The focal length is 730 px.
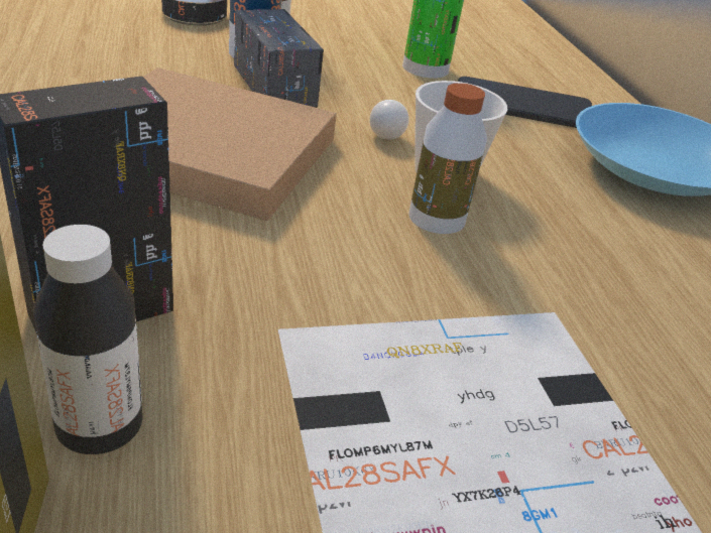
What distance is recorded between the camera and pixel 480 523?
1.306 ft

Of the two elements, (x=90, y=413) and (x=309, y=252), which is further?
(x=309, y=252)

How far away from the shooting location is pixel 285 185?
2.051 ft

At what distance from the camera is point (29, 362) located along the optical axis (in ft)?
1.472

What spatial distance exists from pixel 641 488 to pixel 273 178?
0.352 m

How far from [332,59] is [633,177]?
0.397m

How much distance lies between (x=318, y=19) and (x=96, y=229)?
743 millimetres

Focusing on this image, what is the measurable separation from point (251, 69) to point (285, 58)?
0.216 feet

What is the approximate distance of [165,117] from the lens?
0.414 metres

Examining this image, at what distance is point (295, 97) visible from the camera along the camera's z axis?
772 mm

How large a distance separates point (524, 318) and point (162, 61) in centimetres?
53.1

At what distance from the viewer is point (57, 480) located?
1.264 feet

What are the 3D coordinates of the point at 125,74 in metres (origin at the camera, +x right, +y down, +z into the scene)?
(-0.253, -0.212, 0.800)

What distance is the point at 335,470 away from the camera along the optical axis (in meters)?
0.414

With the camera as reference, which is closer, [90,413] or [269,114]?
[90,413]

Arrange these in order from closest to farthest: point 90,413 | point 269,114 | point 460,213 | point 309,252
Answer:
point 90,413, point 309,252, point 460,213, point 269,114

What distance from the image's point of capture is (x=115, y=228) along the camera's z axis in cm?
43.7

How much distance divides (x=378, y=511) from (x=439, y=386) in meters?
0.106

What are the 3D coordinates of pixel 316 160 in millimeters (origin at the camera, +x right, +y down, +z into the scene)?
(-37, -100, 694)

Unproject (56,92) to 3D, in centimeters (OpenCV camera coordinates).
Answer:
(-16.5, -9.7, 40.1)

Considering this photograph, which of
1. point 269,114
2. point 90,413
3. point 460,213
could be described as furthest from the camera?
point 269,114

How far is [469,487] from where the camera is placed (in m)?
0.416

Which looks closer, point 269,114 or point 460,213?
point 460,213
